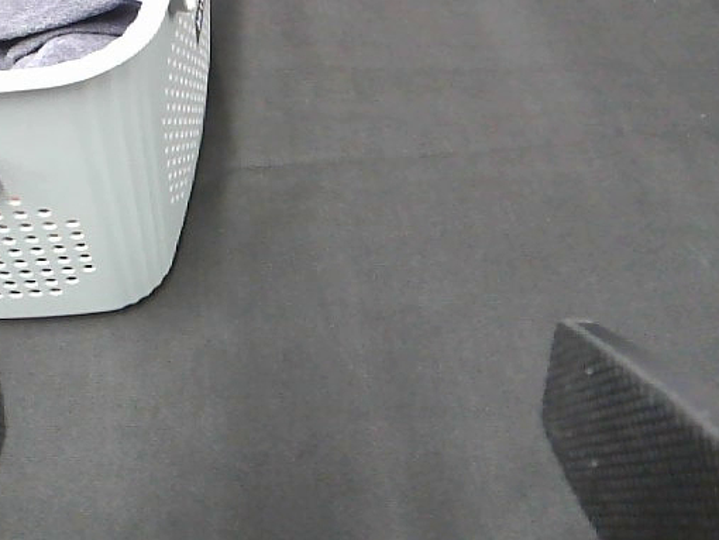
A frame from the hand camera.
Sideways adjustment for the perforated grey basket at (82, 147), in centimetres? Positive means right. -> -7.3
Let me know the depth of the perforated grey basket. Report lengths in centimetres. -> 28.1
